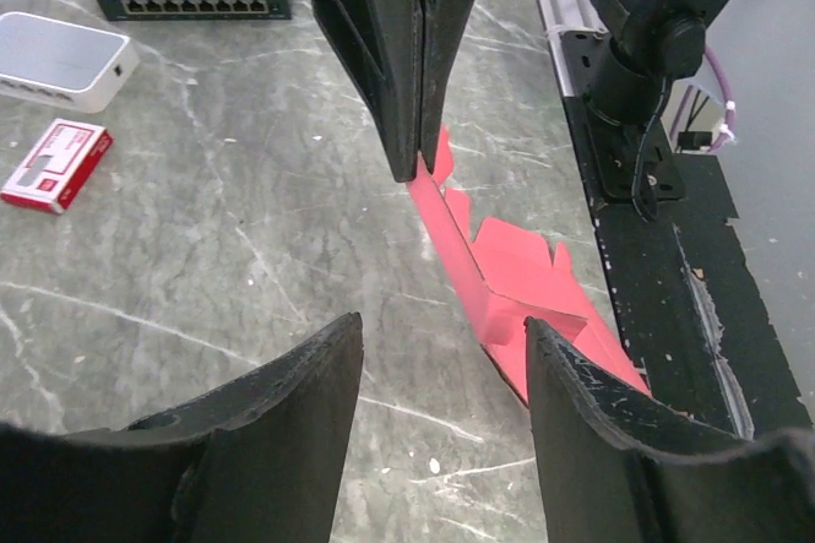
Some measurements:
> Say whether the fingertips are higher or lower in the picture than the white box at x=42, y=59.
The fingertips are lower in the picture.
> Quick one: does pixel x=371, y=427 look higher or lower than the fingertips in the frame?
In the frame, pixel x=371, y=427 appears lower than the fingertips.
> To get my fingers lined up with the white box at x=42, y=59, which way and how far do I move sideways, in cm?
For the white box at x=42, y=59: 32.4 cm left.
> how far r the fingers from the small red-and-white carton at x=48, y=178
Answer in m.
I estimate 0.362 m.
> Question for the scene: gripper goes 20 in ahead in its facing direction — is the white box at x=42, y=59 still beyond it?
No
